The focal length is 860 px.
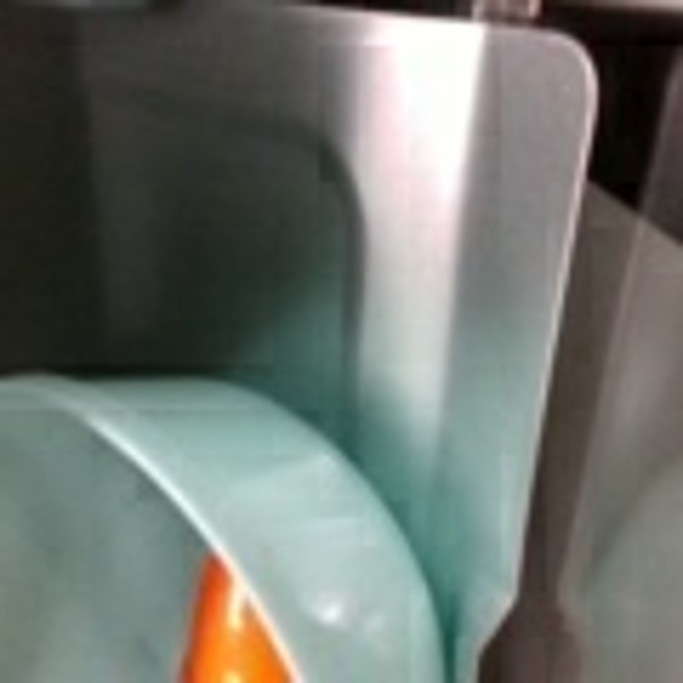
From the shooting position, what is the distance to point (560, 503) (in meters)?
0.223

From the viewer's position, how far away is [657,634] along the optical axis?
222 mm

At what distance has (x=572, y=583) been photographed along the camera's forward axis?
22.9 cm

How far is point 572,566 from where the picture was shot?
228 millimetres

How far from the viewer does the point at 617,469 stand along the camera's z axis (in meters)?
0.217

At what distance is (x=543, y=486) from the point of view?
222 millimetres

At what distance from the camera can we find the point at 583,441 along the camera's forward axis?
218 mm
